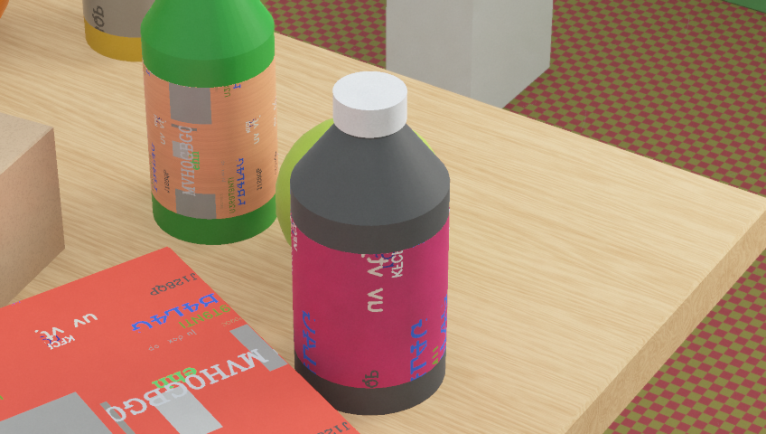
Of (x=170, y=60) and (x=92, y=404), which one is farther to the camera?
(x=170, y=60)

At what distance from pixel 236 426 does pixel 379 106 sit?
0.143 m

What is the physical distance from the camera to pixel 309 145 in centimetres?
101.0

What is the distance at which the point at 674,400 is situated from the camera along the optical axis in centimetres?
234.6

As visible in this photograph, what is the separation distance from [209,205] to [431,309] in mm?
154

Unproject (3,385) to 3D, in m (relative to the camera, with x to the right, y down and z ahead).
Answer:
(-0.158, 0.070, 0.937)

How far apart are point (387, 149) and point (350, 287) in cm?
6.1

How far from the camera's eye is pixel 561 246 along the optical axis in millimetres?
1061

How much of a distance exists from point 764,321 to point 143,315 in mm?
1572

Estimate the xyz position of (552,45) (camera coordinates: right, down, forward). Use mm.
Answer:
(222, -224, 2947)

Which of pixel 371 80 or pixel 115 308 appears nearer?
pixel 371 80

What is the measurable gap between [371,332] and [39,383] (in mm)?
140

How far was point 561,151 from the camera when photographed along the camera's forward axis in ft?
3.704

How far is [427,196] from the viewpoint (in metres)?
0.912

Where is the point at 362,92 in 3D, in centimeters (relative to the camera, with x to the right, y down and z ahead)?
(-0.8, -5.0, 90.4)

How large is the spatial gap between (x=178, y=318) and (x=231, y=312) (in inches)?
0.92

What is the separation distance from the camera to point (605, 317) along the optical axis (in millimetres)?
1016

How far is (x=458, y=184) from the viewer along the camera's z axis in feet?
3.622

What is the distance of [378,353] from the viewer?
94.0cm

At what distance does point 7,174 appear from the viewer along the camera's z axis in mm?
993
